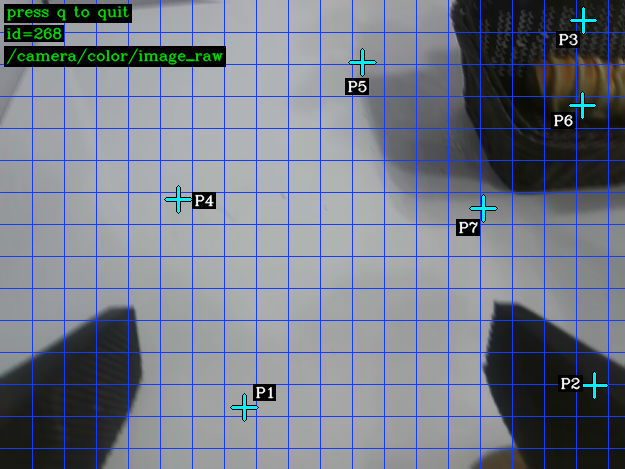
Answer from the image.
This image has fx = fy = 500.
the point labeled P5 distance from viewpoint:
59.7 centimetres
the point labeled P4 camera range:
48.6 centimetres
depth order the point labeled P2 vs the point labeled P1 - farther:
the point labeled P1
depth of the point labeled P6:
49.5 centimetres
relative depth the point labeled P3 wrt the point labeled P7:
8.1 centimetres
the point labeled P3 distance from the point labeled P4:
46.2 centimetres
